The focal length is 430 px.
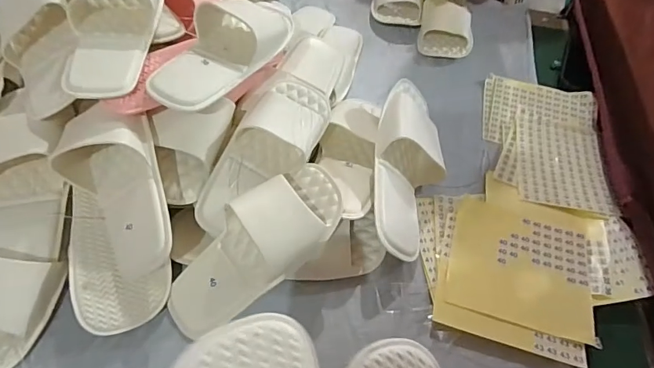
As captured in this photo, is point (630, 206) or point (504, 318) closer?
point (504, 318)

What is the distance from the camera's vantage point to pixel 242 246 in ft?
1.59

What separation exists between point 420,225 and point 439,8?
1.477 ft

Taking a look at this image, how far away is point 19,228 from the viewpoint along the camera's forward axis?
497 millimetres

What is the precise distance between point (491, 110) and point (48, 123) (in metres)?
0.64

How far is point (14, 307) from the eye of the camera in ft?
1.49

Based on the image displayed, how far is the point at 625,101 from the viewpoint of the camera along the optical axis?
64.4cm

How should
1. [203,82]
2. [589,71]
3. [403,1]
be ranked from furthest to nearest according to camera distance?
[403,1] > [589,71] > [203,82]

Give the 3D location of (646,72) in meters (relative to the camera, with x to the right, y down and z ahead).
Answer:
(0.476, -0.166, 0.640)

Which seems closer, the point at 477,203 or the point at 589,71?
the point at 477,203

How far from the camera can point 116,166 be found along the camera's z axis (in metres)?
0.50

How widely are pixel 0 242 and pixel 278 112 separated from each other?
0.35 m

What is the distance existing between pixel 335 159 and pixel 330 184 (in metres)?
0.11

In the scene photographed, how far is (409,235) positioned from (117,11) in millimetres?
460

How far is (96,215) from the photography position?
1.620ft

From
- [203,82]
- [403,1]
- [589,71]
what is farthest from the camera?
[403,1]

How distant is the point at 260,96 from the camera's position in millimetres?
572

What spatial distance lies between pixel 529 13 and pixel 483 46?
0.646 feet

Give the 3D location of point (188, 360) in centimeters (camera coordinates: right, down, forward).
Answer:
(-7.8, 9.9, 24.2)

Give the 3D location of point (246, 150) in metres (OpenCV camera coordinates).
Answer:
(-0.100, -0.041, 0.532)

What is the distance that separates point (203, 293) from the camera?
478mm

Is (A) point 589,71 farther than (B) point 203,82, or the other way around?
(A) point 589,71

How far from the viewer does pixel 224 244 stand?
0.49 metres
